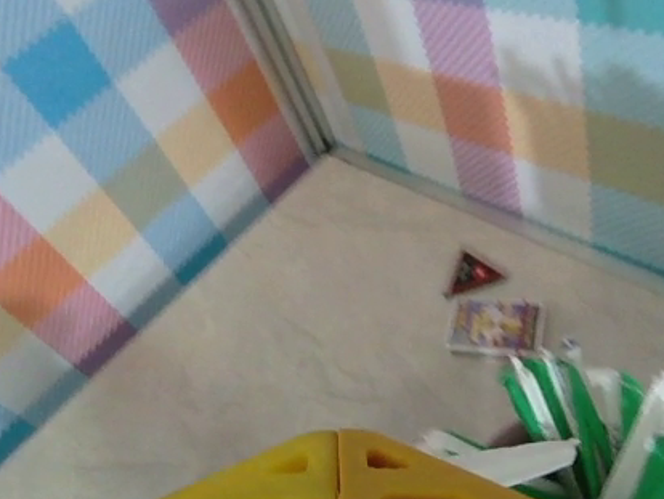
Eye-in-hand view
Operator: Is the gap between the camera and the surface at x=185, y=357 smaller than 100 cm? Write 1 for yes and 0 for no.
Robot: 1
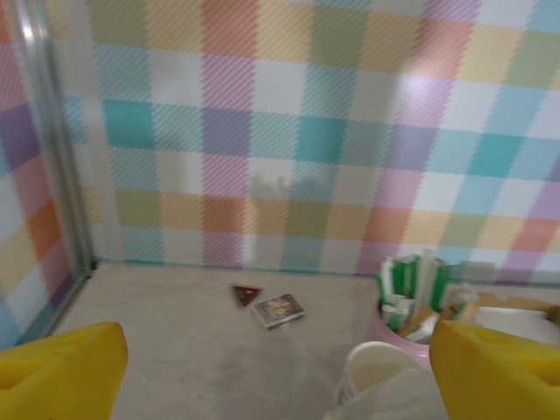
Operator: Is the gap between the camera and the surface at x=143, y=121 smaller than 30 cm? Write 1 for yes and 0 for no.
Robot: 0
